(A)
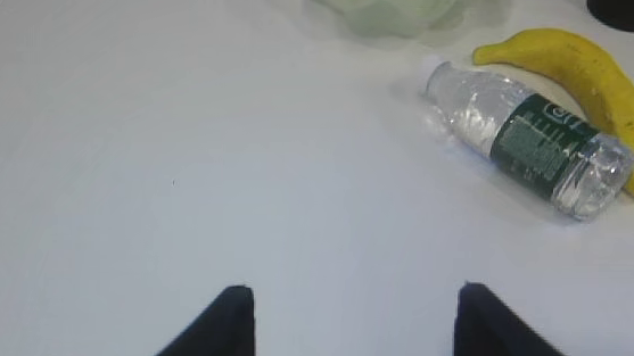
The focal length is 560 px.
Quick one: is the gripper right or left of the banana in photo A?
left
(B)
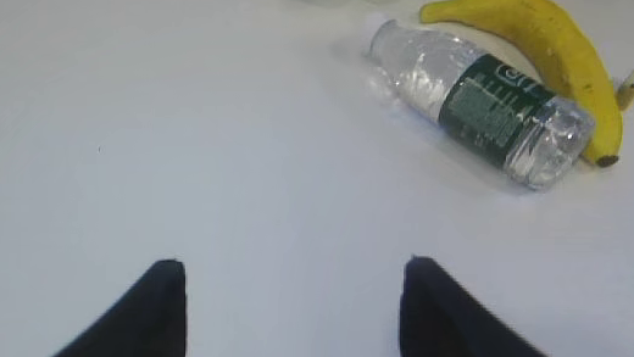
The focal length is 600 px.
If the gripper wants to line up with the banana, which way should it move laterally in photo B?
right
